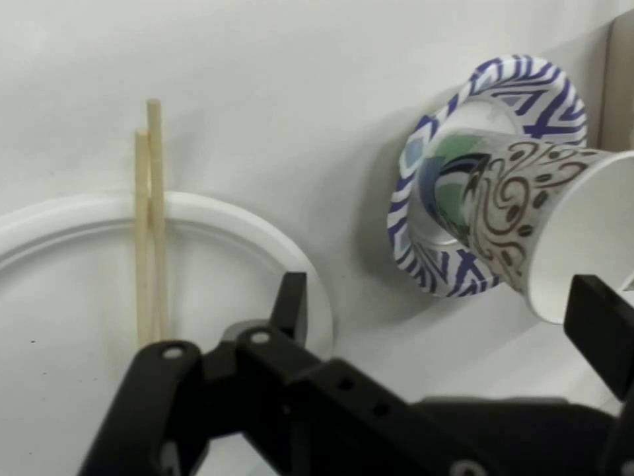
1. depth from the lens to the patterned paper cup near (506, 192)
22.0 centimeters.
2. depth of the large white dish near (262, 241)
25.6 centimeters.
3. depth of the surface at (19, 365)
24.3 centimeters.
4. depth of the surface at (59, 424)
26.6 centimeters.
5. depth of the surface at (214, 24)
21.5 centimeters.
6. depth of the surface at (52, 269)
22.8 centimeters.
